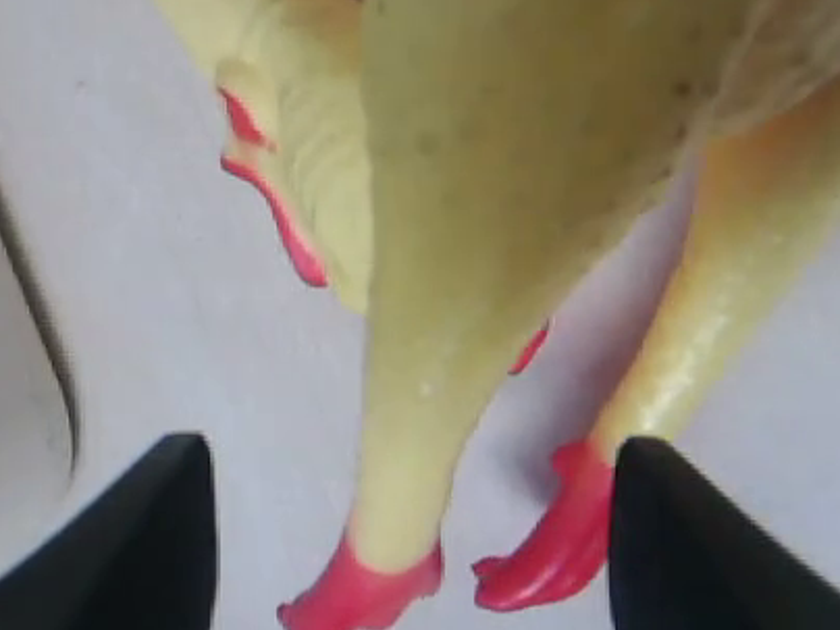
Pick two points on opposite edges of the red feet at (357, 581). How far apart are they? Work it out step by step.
Physical size ~ 1.5 cm
Edge pixels: (334, 551), (390, 624)
Size in the image = sqrt((390 - 334)**2 + (624 - 551)**2) = 92 px
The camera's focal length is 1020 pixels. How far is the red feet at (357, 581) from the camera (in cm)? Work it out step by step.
Distance from the camera = focal length * physical size / size in the image = 1020 * 1.5 / 92 = 16.6 cm
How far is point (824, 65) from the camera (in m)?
0.113
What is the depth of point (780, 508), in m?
0.179
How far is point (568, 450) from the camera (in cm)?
17.6
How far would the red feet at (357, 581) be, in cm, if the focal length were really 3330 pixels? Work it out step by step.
Distance from the camera = focal length * physical size / size in the image = 3330 * 1.5 / 92 = 54.3 cm
